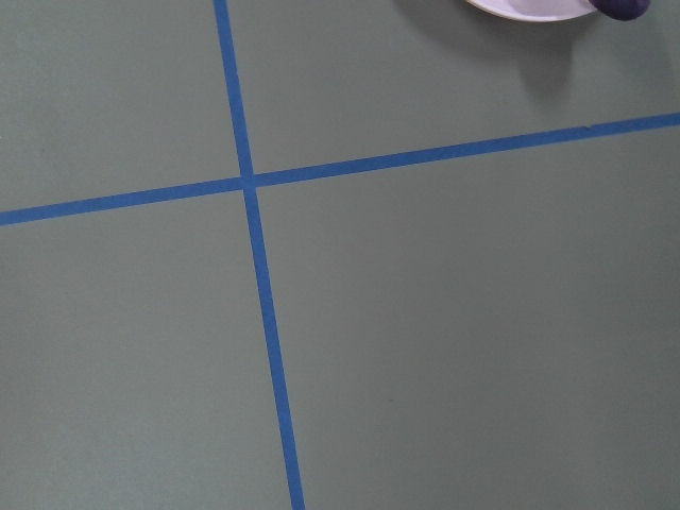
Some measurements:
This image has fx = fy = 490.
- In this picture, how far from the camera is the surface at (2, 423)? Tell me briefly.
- Estimated at 38.3 centimetres.
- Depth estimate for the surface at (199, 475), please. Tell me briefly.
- About 38.7 centimetres.
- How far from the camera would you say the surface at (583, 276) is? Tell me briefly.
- It's about 38.9 centimetres away.
